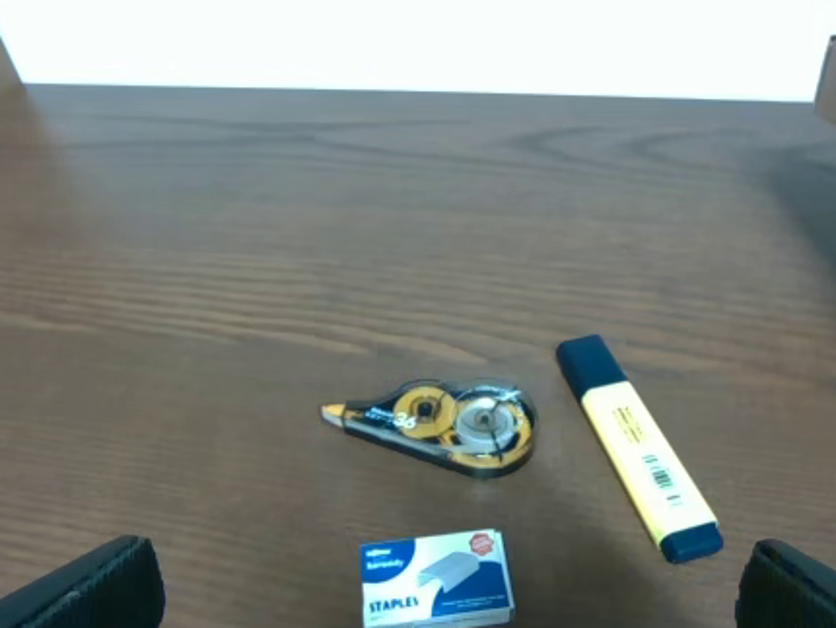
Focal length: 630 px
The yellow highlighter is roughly 24 millimeters across.
